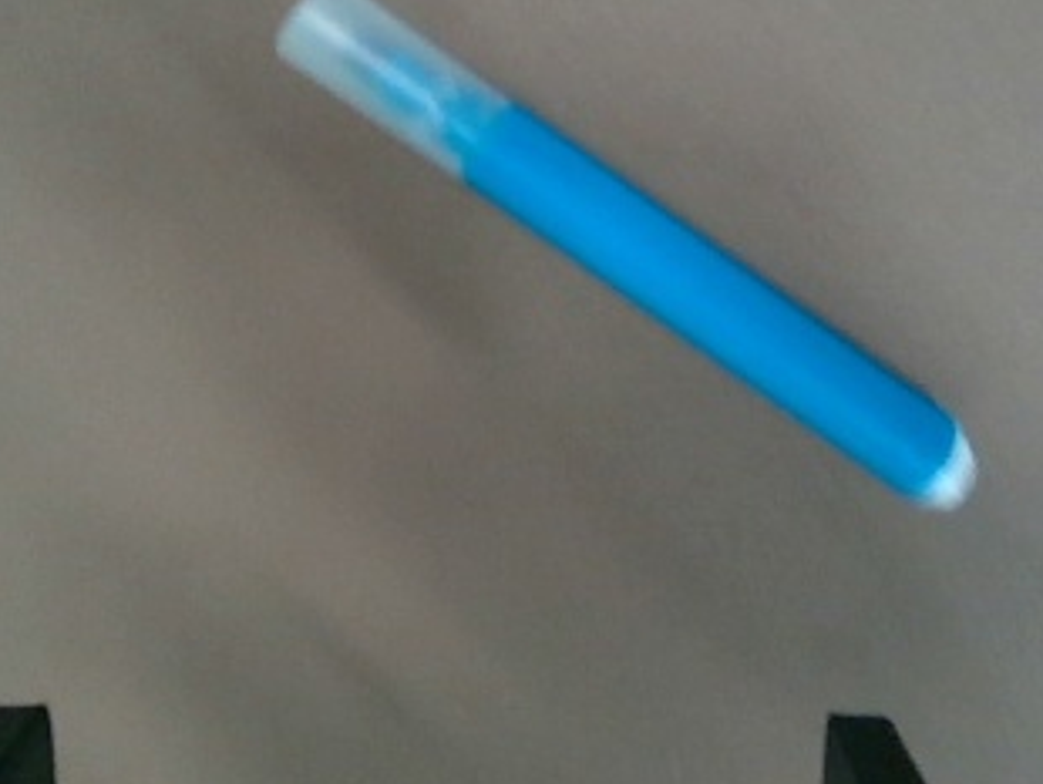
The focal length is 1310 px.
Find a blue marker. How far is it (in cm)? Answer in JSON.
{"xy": [341, 35], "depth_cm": 20.7}
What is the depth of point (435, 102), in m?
0.21
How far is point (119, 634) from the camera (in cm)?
25.0
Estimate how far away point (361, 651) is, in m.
0.25
